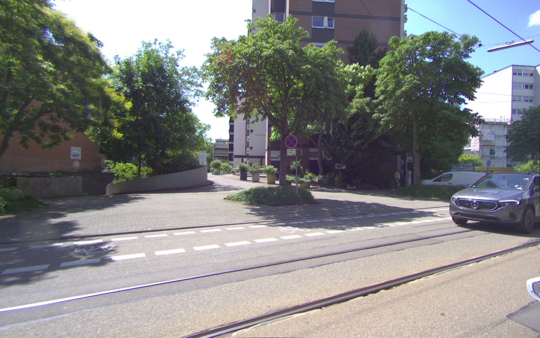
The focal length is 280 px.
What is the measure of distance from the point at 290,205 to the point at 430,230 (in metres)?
5.42

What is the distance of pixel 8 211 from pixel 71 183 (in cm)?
547

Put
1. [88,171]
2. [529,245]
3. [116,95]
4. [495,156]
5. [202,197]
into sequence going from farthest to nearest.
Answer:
[495,156] → [88,171] → [116,95] → [202,197] → [529,245]

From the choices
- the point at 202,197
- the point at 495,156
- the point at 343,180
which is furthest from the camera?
the point at 495,156

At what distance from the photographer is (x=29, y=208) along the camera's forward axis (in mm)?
9273

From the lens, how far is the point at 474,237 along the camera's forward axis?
256 inches

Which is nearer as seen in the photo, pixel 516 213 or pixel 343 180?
pixel 516 213

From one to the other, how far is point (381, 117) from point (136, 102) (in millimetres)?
17556

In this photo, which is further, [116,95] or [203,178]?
[203,178]

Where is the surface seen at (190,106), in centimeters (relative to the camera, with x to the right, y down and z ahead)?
(-760, -574, 2574)

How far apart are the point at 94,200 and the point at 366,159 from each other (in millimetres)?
18540

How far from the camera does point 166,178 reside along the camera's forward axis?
2263 centimetres

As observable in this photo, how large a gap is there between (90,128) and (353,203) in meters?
16.1

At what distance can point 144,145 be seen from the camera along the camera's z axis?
20.3m

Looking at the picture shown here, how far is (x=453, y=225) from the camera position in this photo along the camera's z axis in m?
8.07

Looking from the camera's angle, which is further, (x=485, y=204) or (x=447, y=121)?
(x=447, y=121)

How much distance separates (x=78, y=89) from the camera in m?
13.9

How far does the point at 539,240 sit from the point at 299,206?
712cm

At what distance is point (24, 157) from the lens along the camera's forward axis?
2480 centimetres

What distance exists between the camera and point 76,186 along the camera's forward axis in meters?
14.1

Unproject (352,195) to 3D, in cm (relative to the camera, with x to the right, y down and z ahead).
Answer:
(480, 142, 1651)

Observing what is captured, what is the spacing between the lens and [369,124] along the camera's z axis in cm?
1951

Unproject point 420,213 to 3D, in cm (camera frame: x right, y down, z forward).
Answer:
(568, 156, 1063)
